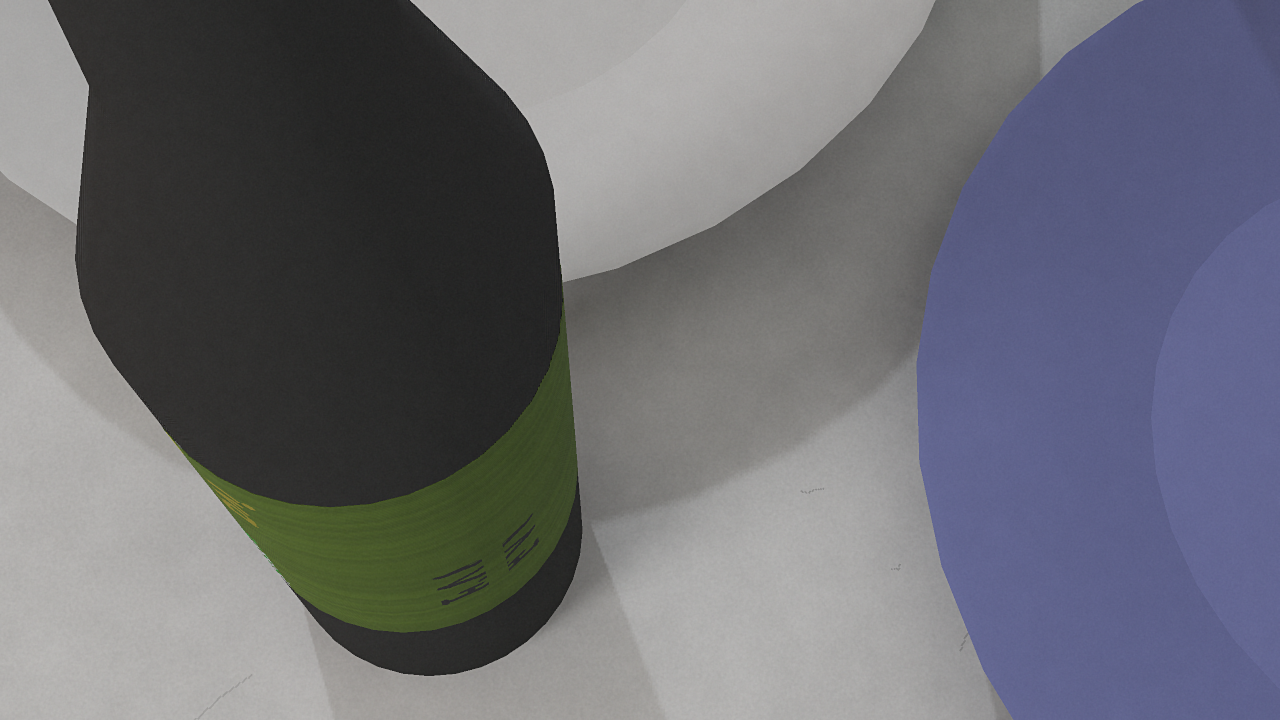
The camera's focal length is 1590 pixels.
(1) is the surface at 762,82 closer than 0.2 m to the camera
Yes or no?
Solution: no
(2) What distance separates the surface at 796,658 from the camera?
Solution: around 0.318 m
(3) For this image, determine the depth of the surface at 475,501.
Solution: around 0.226 m
(4) Need the closer of the surface at 395,564 and the surface at 1275,560 to the camera.
Solution: the surface at 395,564
(5) Compare the surface at 754,96 with the surface at 241,176: which one is closer to the camera?
Solution: the surface at 241,176
